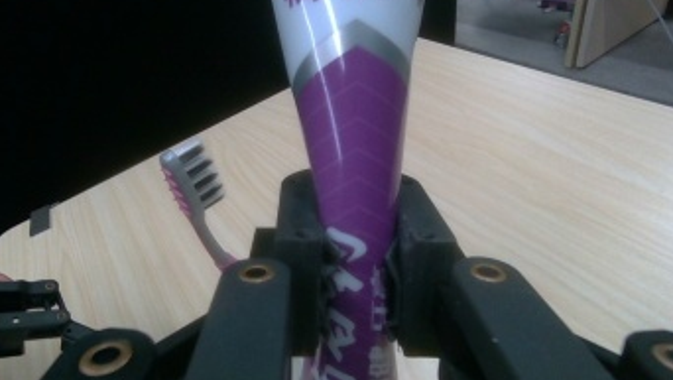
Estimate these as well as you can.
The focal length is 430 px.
Operator: What depth would a depth sensor at the camera report for the point at (591, 162)? Report lengths in millimetres. Tell me briefly.
Robot: About 380 mm from the camera.
Operator: What's the distance from my viewpoint to the point at (443, 119)? Report lengths in millimetres. Tell me briefly.
Robot: Estimated at 464 mm.
Operator: In three-dimensional space, how far apart are the point at (510, 233) and the point at (443, 119)? Report lengths in millimetres. Answer in a sentence.
Robot: They're about 168 mm apart.
Operator: Nearer to camera: the point at (585, 254), or the point at (282, 119)? Tell me briefly.
Robot: Should be the point at (585, 254).
Operator: Are the camera and the point at (121, 308) more than 700 mm apart? True or false?
Robot: false
Operator: Is the separation between the point at (601, 67) and the camera under 2000 mm? True or false?
Robot: true
Operator: How far is the point at (510, 233) from where the picture was taken? Report lengths in millimetres. Tell me briefly.
Robot: Around 337 mm.
